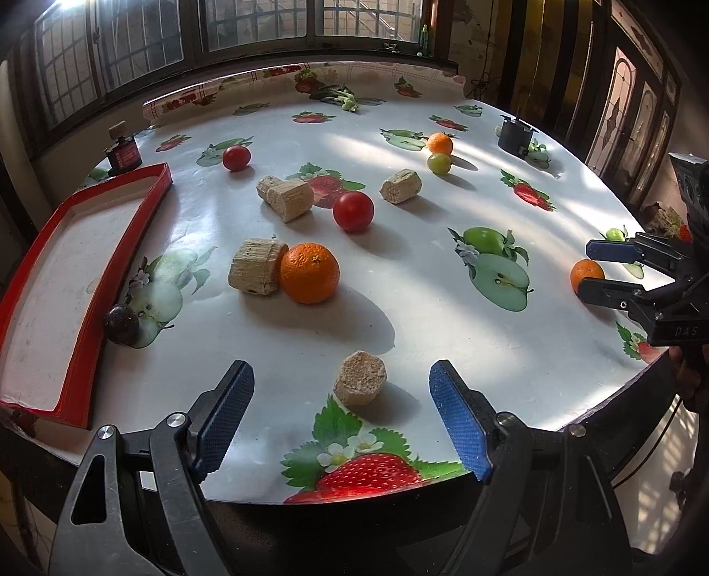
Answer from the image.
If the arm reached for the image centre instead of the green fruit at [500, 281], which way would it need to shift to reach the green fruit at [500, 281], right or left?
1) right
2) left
1)
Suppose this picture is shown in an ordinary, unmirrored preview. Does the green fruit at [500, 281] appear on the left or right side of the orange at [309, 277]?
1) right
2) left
1)
